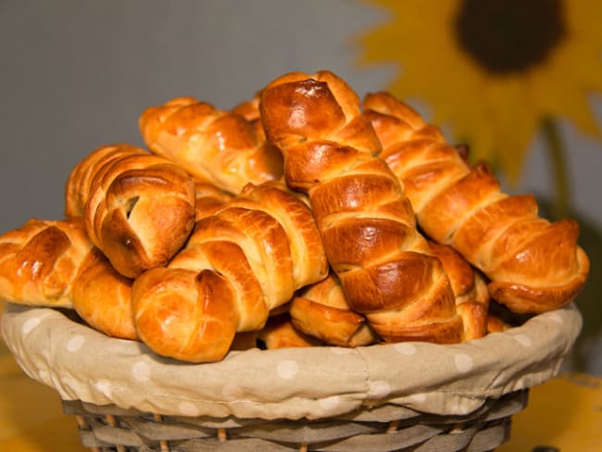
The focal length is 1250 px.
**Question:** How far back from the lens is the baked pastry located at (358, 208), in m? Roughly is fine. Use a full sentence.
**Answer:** The baked pastry located at (358, 208) sits 0.56 m from the camera.

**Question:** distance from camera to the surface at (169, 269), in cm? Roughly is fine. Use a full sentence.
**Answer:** From the viewpoint of this photo, the surface at (169, 269) is 53 cm away.

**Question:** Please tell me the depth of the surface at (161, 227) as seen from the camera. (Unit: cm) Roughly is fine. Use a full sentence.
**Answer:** The surface at (161, 227) lies at roughly 54 cm from the camera.

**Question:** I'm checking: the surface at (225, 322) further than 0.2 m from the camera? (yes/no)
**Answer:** yes

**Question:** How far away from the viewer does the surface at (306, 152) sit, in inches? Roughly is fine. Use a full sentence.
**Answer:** The surface at (306, 152) is at a depth of 22 in.

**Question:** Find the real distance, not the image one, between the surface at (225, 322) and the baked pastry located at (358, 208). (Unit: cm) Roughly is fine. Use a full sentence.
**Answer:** The segment joining the surface at (225, 322) and the baked pastry located at (358, 208) has a length of 8 cm.

